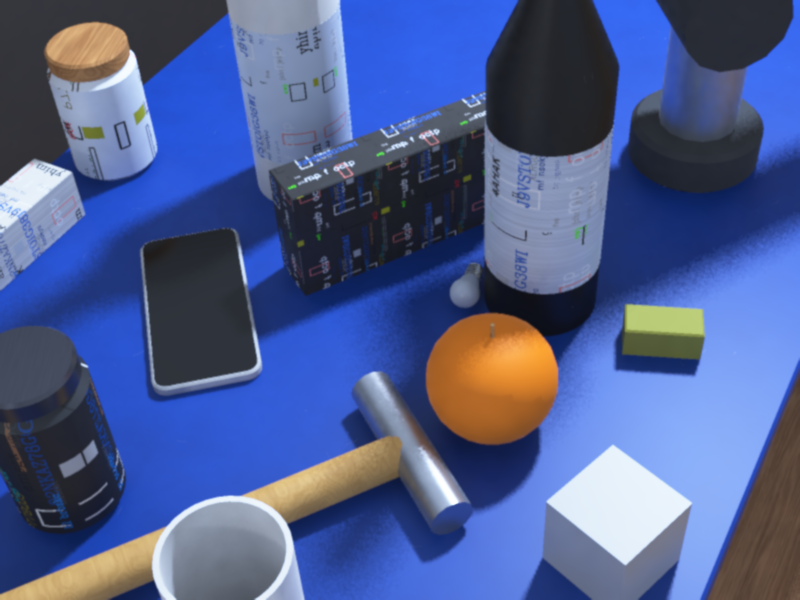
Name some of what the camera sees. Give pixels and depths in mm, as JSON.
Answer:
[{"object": "jar", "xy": [54, 434], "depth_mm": 609}, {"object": "phone", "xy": [198, 312], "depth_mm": 785}]

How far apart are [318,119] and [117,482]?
11.64 inches

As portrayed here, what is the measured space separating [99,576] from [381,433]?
17.9 cm

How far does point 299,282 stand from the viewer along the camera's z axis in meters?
0.803

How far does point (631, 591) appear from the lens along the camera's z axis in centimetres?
61.0

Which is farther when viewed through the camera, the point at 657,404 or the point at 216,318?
the point at 216,318

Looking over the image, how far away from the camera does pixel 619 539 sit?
23.24 inches

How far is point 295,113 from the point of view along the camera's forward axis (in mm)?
810

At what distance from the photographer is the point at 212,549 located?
58.7cm

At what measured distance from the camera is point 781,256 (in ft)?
2.653

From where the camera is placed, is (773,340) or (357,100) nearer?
(773,340)

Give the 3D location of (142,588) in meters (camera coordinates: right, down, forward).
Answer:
(-0.144, 0.161, 0.645)

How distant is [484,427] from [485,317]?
0.066 m

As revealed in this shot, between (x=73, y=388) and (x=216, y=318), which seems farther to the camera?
(x=216, y=318)

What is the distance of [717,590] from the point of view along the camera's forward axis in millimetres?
1395

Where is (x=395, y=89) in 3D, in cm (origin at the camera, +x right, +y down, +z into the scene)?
(-0.4, -17.7, 97.4)

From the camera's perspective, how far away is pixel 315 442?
712 millimetres

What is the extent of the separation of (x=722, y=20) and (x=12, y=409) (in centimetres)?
50.5
